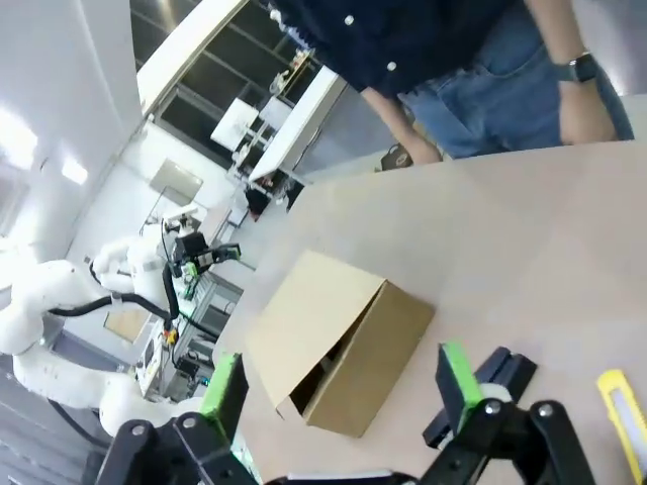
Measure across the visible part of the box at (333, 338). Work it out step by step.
Actual size ≈ 18.3 cm
Endpoints: (295, 405), (371, 273)
Size in pixels = √((371 - 295)² + (405 - 273)²) = 152 px
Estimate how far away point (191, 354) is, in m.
2.068
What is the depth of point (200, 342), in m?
2.096
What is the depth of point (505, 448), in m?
0.089
